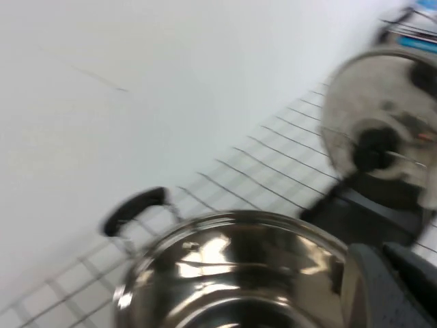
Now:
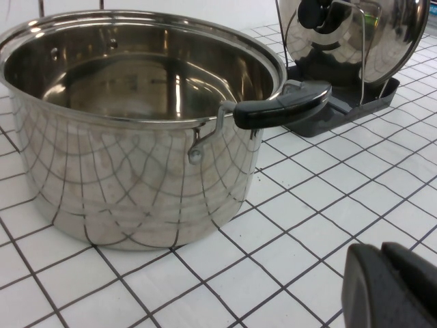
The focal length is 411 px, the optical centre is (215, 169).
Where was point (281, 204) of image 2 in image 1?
out of view
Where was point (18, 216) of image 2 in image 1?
out of view
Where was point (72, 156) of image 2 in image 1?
out of view
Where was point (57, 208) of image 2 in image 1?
out of view
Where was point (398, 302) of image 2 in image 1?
on the gripper
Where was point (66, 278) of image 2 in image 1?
out of view
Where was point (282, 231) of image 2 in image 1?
out of view
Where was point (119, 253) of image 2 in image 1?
out of view
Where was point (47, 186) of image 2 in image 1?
out of view
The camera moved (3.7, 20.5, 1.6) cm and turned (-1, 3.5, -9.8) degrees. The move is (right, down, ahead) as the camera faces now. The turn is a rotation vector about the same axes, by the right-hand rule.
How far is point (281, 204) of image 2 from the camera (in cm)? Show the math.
In image 1: out of view, so can't triangulate
Estimated depth ≈ 40.0 cm
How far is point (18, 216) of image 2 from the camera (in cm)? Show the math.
In image 1: out of view, so can't triangulate
Estimated depth ≈ 35.5 cm
